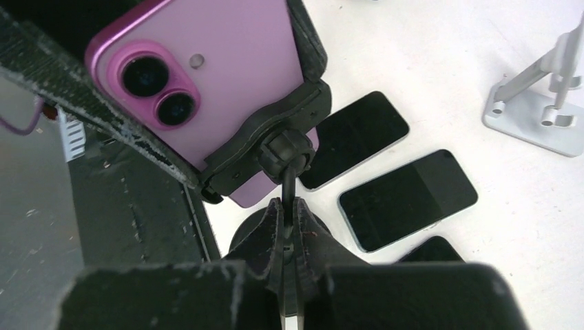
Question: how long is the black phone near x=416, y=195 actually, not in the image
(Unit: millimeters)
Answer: 146 mm

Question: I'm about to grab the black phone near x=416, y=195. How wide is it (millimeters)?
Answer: 70 mm

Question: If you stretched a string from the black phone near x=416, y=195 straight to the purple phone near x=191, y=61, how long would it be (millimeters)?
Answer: 296 mm

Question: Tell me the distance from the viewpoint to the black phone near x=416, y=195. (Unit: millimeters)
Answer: 332 mm

